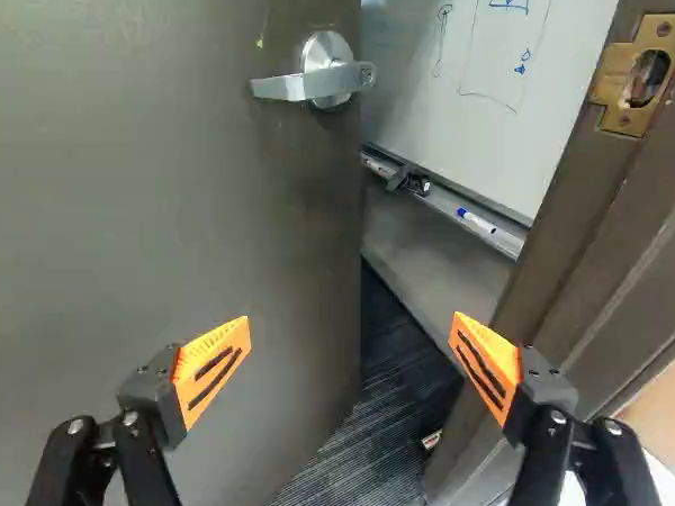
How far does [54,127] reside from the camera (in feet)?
0.707

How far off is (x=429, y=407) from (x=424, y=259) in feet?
1.861

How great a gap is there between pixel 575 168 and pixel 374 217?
49.02 inches

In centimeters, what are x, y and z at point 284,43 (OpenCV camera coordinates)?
(-6.1, -23.9, 31.3)

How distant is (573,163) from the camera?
21.9 cm

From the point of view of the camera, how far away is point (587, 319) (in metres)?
0.226

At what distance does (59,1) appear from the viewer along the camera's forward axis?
190mm

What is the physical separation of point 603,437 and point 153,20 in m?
0.394

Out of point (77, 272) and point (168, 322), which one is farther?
point (168, 322)

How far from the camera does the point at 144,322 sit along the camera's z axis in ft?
1.066

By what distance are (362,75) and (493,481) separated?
63.7 centimetres

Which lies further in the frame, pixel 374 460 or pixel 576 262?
pixel 374 460

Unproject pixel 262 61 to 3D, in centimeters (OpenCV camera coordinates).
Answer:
(-8.3, -21.3, 30.5)

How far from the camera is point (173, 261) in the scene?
322mm

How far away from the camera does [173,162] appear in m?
0.284

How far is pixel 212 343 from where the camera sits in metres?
0.145

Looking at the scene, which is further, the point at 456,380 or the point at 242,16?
the point at 456,380
